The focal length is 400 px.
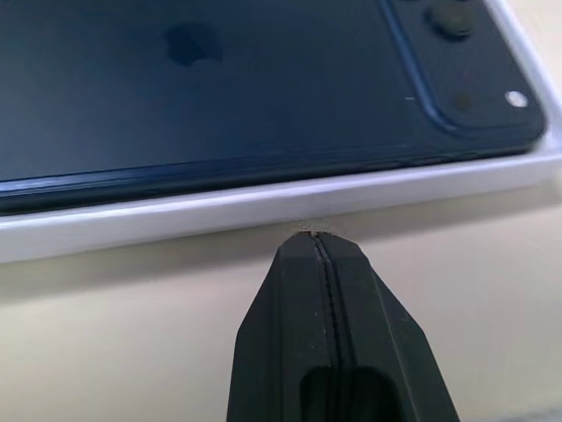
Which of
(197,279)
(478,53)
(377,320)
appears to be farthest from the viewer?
(478,53)

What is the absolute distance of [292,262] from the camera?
76mm

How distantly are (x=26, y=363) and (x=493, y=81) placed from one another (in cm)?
14.5

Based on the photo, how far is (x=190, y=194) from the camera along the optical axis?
3.52 inches

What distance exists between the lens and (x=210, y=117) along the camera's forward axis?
93 millimetres

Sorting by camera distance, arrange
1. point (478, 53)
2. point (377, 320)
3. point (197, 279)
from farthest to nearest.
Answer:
point (478, 53) → point (197, 279) → point (377, 320)

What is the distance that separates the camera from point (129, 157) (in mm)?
86

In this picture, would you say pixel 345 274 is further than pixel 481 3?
No

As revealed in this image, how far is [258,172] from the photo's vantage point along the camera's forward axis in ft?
0.30

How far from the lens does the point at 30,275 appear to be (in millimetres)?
87

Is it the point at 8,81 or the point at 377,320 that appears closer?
the point at 377,320

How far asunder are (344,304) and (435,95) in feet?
0.25

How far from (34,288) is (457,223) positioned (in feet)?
0.35

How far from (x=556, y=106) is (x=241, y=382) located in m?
0.13

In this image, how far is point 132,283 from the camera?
0.283ft

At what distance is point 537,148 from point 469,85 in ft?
0.09

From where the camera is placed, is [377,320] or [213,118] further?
[213,118]

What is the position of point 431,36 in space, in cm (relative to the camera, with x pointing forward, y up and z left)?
(12.2, 5.3, -4.6)

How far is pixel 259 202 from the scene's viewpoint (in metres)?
0.09

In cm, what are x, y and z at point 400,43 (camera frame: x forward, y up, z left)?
(11.8, 4.9, -3.5)

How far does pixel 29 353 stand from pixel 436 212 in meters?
0.10

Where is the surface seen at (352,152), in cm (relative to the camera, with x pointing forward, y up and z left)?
(10.0, 1.4, -1.8)

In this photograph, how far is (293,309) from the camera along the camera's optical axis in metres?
0.07
